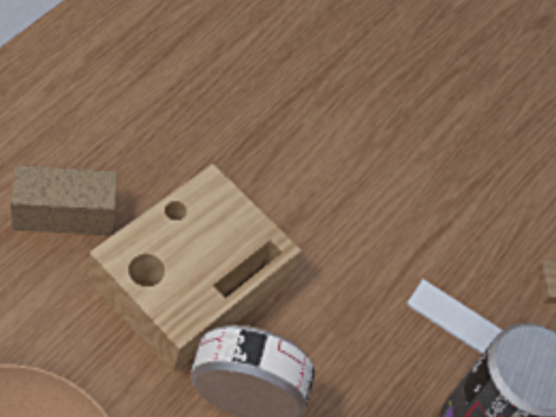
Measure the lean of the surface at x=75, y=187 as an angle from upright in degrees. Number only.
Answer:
90
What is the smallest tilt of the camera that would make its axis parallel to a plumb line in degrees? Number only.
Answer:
33
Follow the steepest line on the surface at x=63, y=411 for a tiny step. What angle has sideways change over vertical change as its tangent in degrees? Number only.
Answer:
29
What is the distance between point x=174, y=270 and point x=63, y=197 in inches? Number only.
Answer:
4.1
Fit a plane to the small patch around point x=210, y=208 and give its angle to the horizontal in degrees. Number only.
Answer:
0
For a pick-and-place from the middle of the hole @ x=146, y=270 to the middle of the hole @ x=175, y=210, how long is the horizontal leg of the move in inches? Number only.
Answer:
2.2
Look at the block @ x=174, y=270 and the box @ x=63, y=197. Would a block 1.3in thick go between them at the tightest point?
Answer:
No.
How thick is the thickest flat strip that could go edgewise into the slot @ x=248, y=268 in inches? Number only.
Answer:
0.6
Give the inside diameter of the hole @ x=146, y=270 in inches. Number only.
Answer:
1.1
